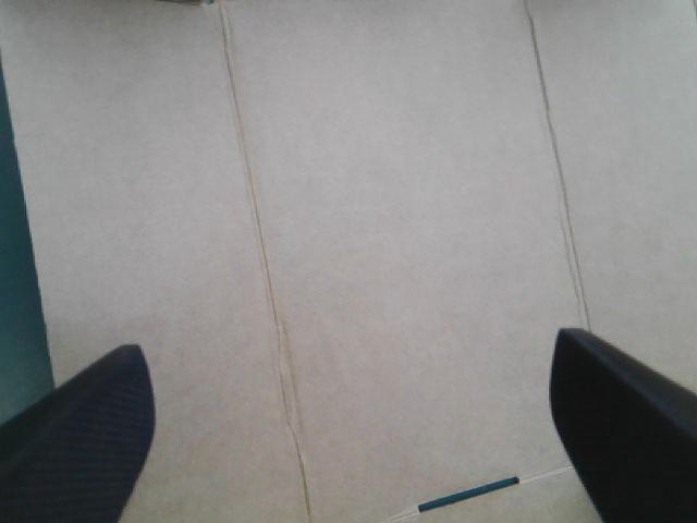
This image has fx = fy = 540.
The forward distance from the fingertips along the gripper's axis to the cover located at (16, 272) is 13 centimetres.
With the gripper as reference, the cover located at (16, 272) sits to the left.
